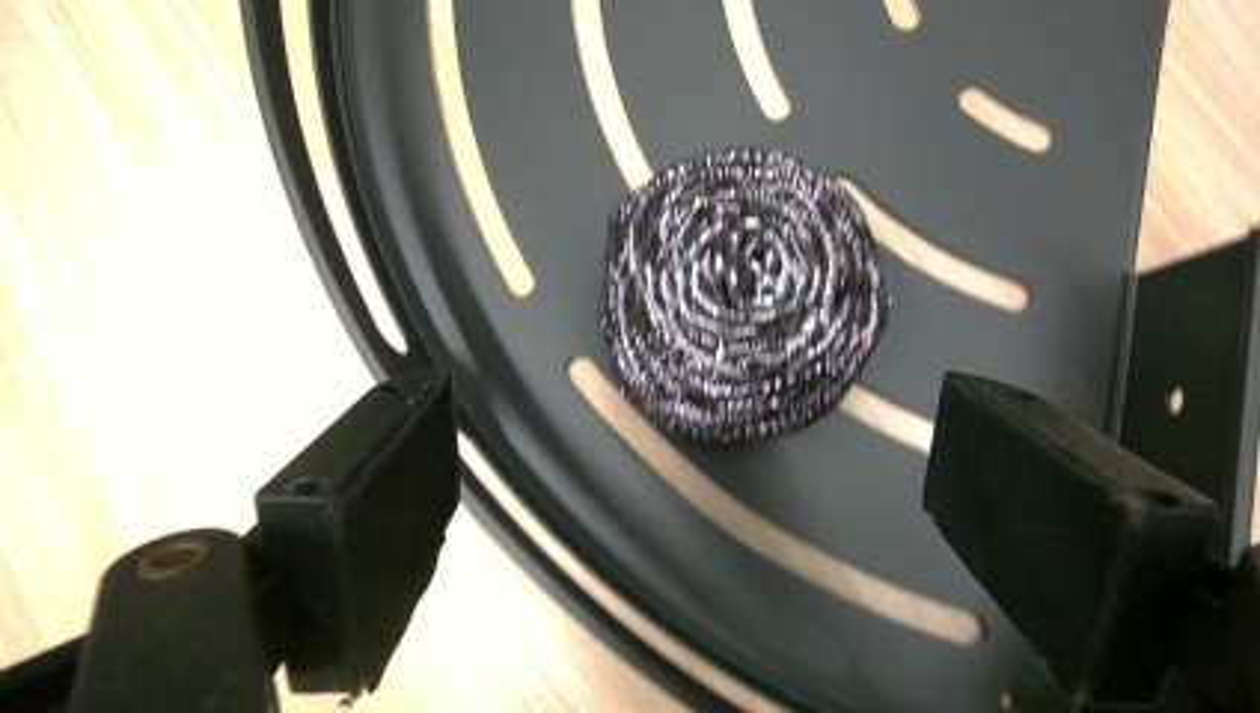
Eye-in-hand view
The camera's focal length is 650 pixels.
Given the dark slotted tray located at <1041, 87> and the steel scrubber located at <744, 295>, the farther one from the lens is the dark slotted tray.
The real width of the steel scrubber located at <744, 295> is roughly 2 inches.
